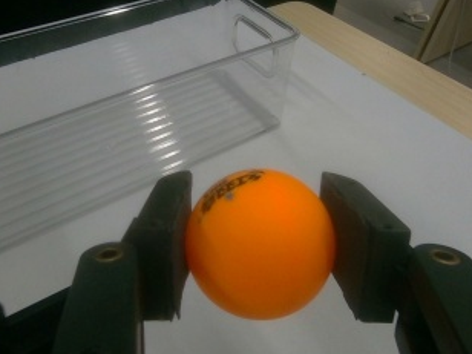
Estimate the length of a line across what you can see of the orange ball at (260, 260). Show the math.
True size ≈ 3.5 cm
Endpoints: (260, 170), (260, 317)
Size in the image = 317 − 170 = 147 px
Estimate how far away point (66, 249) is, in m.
0.193
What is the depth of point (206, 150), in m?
0.243
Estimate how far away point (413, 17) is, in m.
1.824
